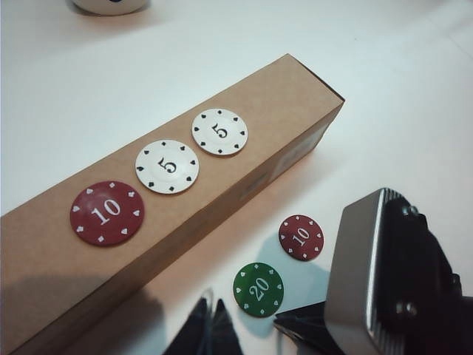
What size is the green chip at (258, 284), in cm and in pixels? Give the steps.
Real span ≈ 3.8 cm
Edge pixels: (258, 262), (258, 316)
Apparent span = 316 - 262 = 54 px
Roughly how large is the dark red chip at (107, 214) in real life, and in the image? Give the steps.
Real span ≈ 3.8 cm
Edge pixels: (107, 181), (107, 245)
Apparent span = 245 - 181 = 64 px
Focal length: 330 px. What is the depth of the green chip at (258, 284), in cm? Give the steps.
Depth = focal length * real span / apparent span = 330 * 3.8 / 54 = 23.2 cm
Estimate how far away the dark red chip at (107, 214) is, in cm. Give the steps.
Depth = focal length * real span / apparent span = 330 * 3.8 / 64 = 19.6 cm
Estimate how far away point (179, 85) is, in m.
0.329
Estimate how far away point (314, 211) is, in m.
0.294
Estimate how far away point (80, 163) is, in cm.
27.1
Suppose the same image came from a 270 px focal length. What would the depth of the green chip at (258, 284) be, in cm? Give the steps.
Depth = focal length * real span / apparent span = 270 * 3.8 / 54 = 19.0 cm
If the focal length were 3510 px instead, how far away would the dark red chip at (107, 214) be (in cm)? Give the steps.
Depth = focal length * real span / apparent span = 3510 * 3.8 / 64 = 208.4 cm
